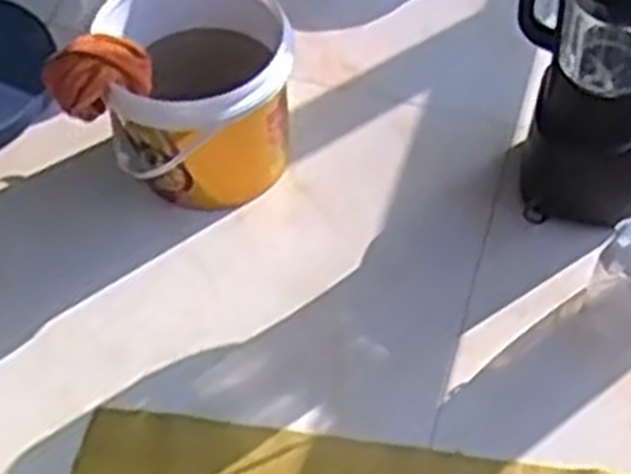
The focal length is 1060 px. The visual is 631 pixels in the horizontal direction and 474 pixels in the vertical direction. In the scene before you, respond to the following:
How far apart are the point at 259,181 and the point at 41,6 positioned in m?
0.509

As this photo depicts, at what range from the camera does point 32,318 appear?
5.274 ft

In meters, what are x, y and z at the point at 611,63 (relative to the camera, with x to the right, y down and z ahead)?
(0.399, -0.235, 1.398)

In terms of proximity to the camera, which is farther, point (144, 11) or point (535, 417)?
point (144, 11)

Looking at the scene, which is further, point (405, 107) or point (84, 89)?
point (405, 107)

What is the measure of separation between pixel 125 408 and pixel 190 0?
614 mm

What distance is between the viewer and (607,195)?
56.52 inches

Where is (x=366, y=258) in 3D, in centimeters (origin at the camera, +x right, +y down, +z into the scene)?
(7.0, 2.9, 146.5)

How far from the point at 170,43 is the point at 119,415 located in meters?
0.564

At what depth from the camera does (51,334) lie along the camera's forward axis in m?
1.405

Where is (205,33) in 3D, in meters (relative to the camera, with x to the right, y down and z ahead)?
(-0.159, -0.303, 1.620)

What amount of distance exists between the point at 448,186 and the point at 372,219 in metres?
0.119

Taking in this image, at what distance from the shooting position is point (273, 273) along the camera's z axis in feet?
4.871

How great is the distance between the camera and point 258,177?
5.073 ft

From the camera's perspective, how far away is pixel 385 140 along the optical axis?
1.600 meters

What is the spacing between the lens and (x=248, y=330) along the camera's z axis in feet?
4.673

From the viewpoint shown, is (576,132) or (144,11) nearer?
(576,132)

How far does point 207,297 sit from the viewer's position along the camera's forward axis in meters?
1.458

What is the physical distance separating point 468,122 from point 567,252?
0.942 ft

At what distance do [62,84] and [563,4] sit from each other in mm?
633

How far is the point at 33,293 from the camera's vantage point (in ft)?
5.305
